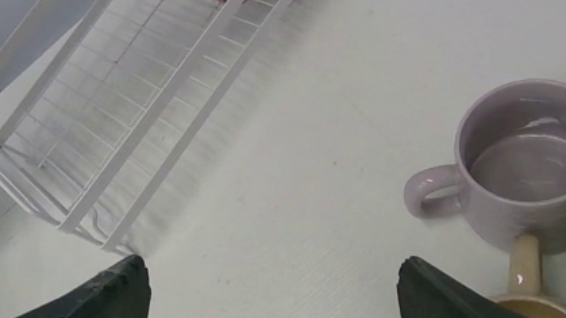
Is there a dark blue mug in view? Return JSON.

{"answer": false}

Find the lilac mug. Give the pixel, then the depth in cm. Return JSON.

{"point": [531, 153], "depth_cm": 40.5}

